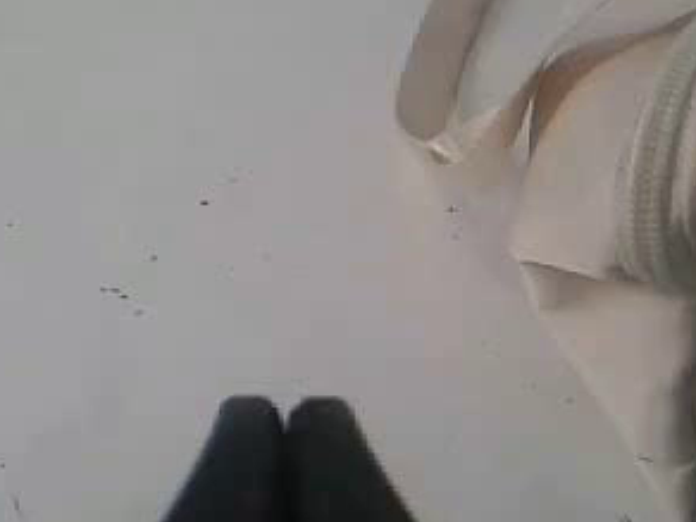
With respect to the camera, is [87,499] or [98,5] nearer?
[87,499]

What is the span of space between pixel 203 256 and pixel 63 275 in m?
0.04

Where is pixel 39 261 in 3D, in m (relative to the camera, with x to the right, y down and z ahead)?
(-0.088, 0.000, 0.332)

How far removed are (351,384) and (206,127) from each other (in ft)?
0.38

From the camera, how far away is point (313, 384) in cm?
29.7

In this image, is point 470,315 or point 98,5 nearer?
point 470,315

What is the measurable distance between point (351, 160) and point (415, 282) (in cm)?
5.5

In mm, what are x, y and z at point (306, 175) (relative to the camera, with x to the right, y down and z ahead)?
(-13, -26, 354)

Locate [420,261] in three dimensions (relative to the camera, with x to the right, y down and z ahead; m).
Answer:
(0.020, 0.000, 0.326)

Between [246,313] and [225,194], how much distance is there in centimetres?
4.9

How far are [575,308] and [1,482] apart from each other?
0.14 m

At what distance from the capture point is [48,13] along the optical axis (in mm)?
424

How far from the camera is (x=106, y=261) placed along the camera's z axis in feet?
1.08

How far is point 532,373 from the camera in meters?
0.30

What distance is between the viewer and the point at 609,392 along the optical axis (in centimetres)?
28.0

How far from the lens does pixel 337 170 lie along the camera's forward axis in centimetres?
35.5

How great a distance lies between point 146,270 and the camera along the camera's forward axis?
0.33m

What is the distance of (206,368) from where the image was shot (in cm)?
30.3

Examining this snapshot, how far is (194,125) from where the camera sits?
374 millimetres

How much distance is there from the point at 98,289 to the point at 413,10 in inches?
6.36
